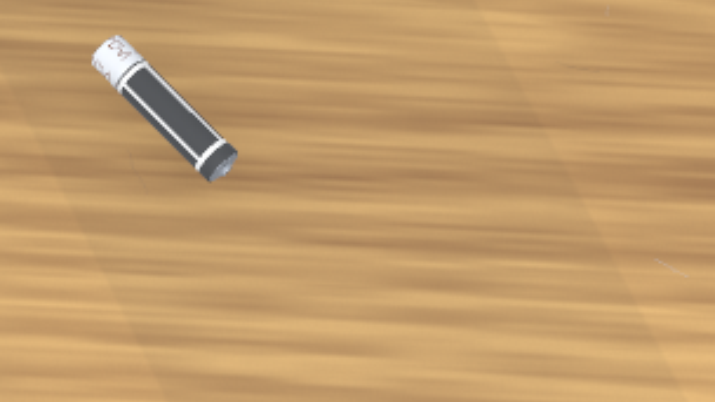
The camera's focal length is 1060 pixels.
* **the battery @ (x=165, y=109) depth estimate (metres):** 0.26
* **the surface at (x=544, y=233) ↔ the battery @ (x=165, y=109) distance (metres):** 0.10
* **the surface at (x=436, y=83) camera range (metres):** 0.28
